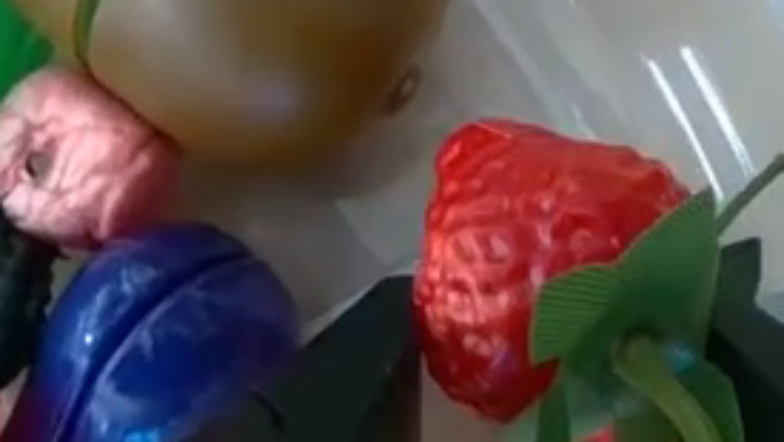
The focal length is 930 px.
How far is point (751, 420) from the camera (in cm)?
8.2
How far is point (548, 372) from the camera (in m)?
0.088
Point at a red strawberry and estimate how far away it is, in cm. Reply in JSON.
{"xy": [543, 203], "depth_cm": 9.0}
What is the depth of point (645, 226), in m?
0.090
